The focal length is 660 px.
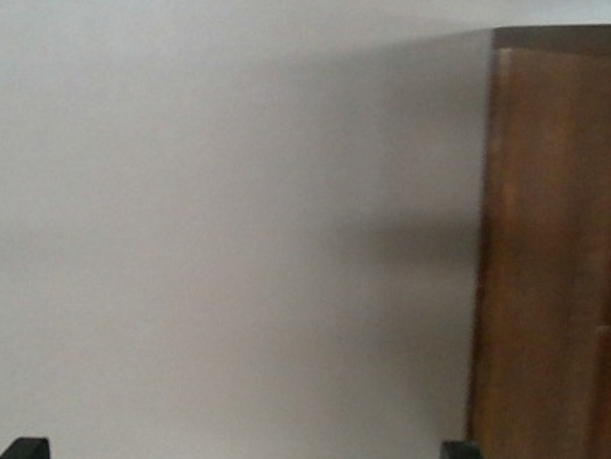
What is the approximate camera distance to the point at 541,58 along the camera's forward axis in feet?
1.10

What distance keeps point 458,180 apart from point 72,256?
285mm

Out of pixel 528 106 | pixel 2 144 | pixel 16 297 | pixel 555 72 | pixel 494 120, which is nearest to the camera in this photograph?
pixel 555 72

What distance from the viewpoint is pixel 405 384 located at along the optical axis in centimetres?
50.5

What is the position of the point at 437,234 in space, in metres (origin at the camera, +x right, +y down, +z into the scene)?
(0.093, 0.004, 0.471)

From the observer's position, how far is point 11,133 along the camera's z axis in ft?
1.52

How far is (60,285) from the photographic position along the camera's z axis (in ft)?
1.62

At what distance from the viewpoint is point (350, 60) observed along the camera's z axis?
0.44m

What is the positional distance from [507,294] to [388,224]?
0.10 meters

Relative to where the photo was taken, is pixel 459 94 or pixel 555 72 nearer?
pixel 555 72

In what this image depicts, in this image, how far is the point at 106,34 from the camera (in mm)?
442

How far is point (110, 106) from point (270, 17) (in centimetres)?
12.7

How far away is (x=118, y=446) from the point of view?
53.1 cm

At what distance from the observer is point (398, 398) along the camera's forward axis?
1.668 feet

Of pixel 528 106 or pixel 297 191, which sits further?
pixel 297 191

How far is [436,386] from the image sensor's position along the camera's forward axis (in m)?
0.50

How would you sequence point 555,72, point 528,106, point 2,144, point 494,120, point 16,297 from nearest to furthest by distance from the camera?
1. point 555,72
2. point 528,106
3. point 494,120
4. point 2,144
5. point 16,297

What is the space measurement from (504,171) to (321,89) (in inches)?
5.15

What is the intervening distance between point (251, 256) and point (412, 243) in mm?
116

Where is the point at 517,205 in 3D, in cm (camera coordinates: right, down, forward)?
(12.1, -1.4, 38.0)

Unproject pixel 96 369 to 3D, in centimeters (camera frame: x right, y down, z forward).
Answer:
(-16.3, 10.9, 51.2)

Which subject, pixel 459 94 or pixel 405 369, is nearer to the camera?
pixel 459 94

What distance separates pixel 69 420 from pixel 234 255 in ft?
0.65
